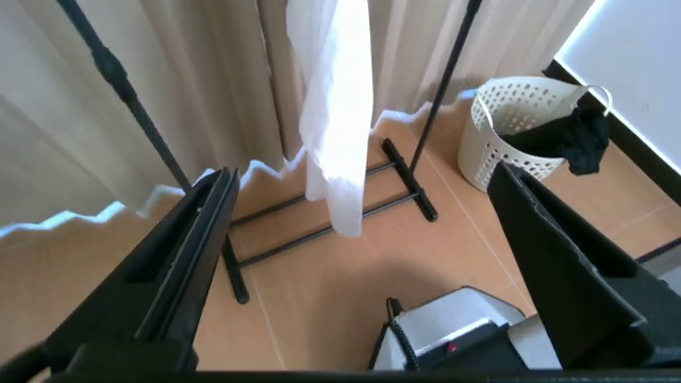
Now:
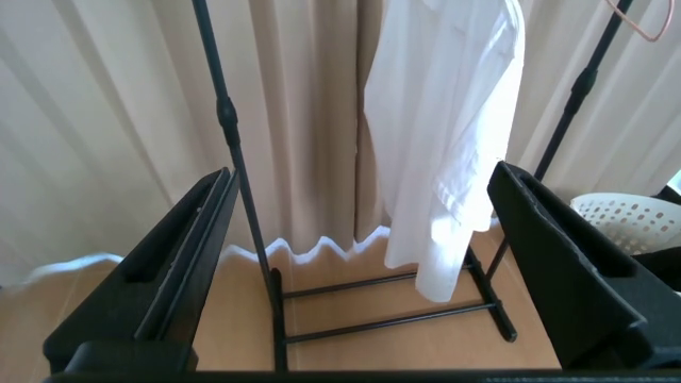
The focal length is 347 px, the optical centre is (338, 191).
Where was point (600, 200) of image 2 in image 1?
[500, 84]
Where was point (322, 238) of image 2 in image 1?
[252, 162]
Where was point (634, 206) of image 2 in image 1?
[527, 86]
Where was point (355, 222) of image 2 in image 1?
[283, 142]
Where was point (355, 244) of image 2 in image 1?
[287, 162]
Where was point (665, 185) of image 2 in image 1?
[552, 59]
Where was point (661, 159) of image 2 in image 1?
[550, 35]
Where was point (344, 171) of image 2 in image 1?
[259, 94]
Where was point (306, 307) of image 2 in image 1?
[251, 232]
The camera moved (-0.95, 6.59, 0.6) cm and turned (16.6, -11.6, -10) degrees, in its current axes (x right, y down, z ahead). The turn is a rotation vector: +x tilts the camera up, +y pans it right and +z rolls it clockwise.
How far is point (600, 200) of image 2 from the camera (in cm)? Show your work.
Same point in image 1: (500, 84)
Lens distortion: small
Without the rotation = (500, 84) rotated by (-16.6, 11.6, 10) degrees = (597, 219)
Parallax in y = 219 − 200 = 19 px
Pixels from centre = 219 − 191 = 28 px
Depth = (focal length × move down − pixels from centre × move ahead) ÷ parallax = (347 × 6.59 − 28 × 0.6) ÷ 19 = (2286.73 − 16.8) ÷ 19 = 2269.93 ÷ 19 = 119.5 cm
